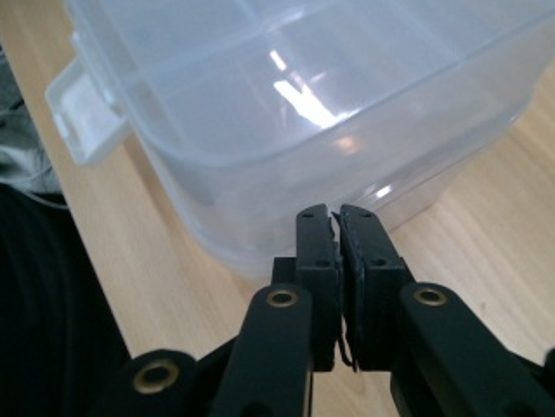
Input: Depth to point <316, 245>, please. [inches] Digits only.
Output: 3.6
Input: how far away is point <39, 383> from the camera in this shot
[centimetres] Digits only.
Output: 24.8
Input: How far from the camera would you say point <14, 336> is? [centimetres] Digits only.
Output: 25.0
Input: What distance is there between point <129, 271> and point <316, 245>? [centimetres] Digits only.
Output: 22.2
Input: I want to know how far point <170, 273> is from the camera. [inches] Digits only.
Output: 10.8
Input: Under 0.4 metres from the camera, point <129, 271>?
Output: Yes.
